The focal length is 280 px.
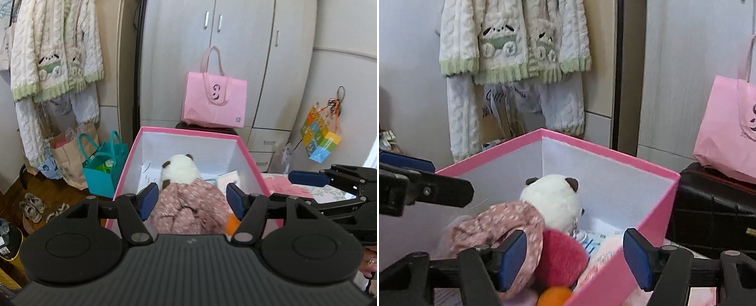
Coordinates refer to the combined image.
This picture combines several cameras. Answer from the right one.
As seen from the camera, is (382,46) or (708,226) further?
(382,46)

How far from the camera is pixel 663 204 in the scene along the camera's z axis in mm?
257

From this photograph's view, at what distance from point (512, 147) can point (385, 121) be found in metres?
1.21

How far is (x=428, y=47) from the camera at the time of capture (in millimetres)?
1275

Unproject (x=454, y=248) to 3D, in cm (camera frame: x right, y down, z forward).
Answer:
(-10.4, 8.6, 23.9)

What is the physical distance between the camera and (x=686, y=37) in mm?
799

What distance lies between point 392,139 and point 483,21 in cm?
63.9

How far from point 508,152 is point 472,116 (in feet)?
2.18

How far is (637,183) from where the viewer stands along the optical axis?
0.33 meters

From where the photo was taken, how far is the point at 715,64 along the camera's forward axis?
0.77 meters

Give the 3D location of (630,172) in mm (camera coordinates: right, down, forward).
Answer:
(73, 22, 331)

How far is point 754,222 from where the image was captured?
62.2 cm

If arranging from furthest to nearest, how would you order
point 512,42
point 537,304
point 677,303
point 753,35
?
point 512,42 → point 753,35 → point 537,304 → point 677,303

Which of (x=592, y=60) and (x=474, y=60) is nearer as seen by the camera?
(x=474, y=60)

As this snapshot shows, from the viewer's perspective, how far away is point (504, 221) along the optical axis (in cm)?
24.2

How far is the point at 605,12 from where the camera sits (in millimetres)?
1039

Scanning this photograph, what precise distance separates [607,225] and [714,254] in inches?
21.02

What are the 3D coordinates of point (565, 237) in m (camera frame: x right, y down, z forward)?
(-0.002, 0.079, 0.263)

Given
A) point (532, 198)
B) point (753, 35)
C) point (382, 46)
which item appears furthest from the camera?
point (382, 46)

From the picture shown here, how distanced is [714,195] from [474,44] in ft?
2.70

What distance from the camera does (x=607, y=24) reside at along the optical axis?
3.457 ft

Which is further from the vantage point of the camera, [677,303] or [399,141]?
[399,141]

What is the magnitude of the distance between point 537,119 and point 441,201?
4.364 ft
